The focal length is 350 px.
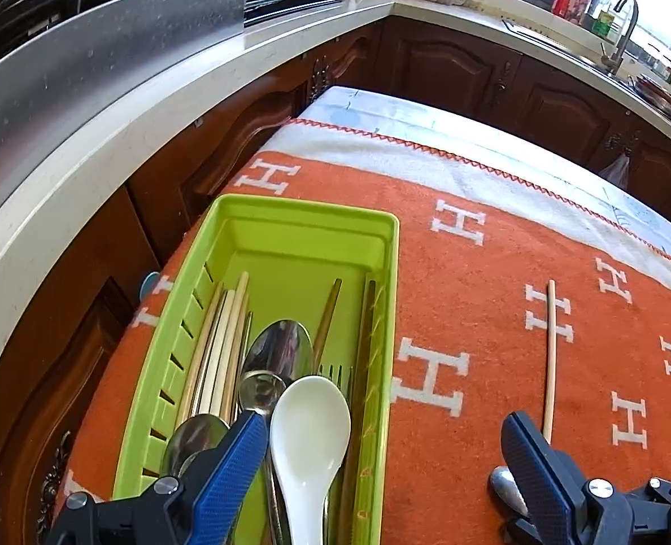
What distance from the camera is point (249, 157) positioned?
418 millimetres

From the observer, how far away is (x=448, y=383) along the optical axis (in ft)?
0.64

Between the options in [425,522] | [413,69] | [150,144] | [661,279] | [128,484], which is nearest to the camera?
[128,484]

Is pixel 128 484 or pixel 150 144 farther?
pixel 150 144

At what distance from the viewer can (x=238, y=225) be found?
0.23 m

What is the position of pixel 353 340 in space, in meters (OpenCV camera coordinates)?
(0.011, 0.041, 0.207)

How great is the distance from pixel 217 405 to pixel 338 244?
0.13 m

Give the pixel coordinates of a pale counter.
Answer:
(71, 166)

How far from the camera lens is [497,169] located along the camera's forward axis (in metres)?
0.35

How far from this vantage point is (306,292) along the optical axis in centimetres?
22.6

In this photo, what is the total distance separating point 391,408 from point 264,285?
0.11m

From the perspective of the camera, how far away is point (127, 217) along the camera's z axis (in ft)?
0.81

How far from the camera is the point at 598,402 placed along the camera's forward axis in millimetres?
187

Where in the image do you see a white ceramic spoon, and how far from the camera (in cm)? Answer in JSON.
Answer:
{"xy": [308, 437], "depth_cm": 15.3}

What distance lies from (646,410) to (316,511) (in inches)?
10.58

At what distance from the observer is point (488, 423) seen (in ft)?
0.59

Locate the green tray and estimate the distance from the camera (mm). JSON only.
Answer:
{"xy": [302, 206], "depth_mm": 217}

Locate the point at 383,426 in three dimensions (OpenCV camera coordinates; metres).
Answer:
(0.019, 0.063, 0.132)

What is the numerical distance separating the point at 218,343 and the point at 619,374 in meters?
0.30

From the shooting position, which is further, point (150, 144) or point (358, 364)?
point (150, 144)
